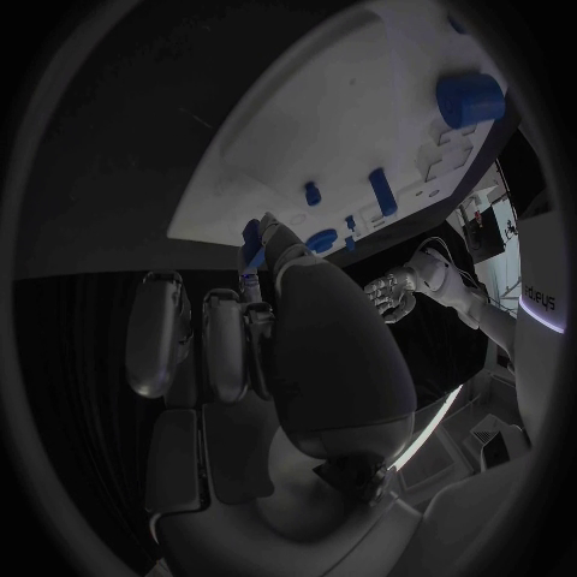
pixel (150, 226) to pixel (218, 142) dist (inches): 4.2
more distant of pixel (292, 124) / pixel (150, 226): pixel (150, 226)
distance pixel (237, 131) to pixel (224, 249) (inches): 6.7
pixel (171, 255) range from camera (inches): 7.5
